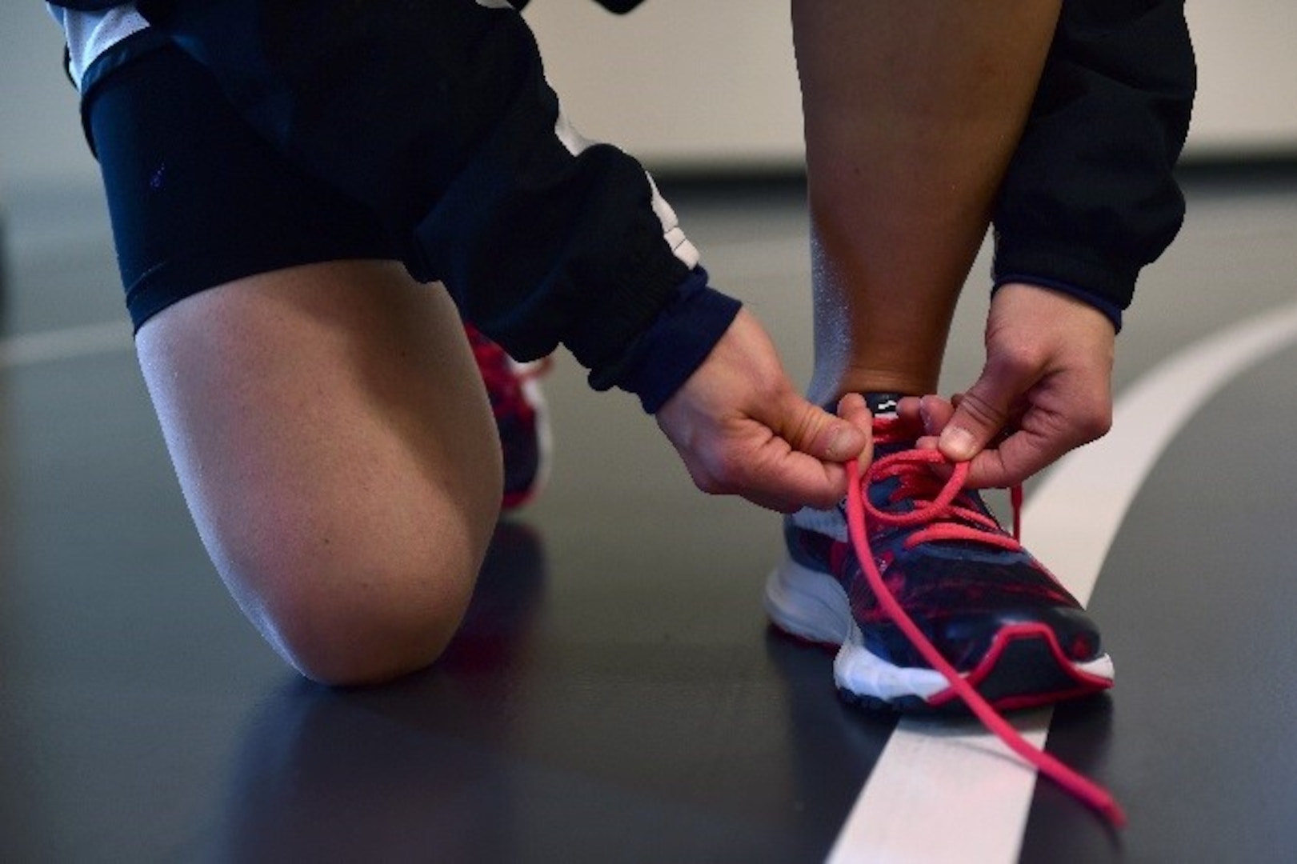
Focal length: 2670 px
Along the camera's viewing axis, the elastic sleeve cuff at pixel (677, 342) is 4.7ft out.
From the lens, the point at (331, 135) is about 4.8ft away.
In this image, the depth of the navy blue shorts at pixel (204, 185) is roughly 5.3ft.
